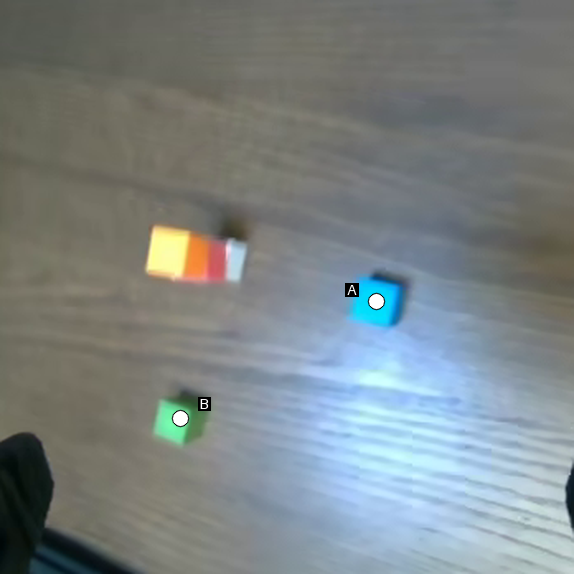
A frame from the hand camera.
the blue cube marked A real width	2.8 cm.
